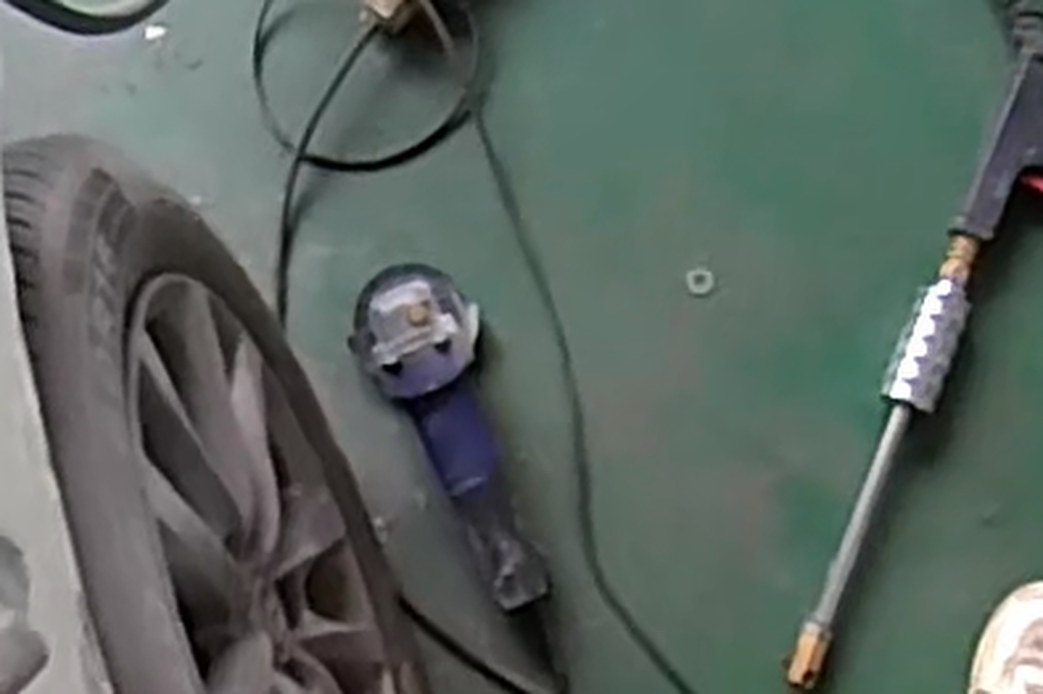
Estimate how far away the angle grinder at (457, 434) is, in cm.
120.3
